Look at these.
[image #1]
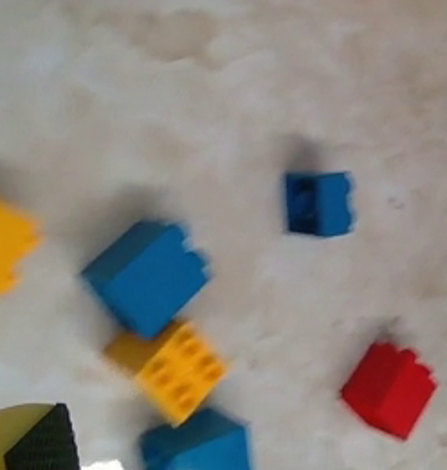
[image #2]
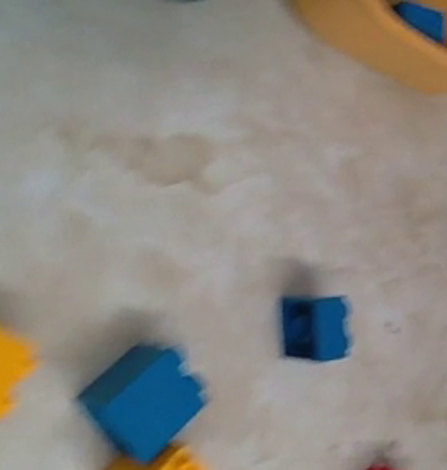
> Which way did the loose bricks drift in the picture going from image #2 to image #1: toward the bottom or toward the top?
toward the top
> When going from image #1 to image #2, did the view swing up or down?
up
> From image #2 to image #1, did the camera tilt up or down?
down
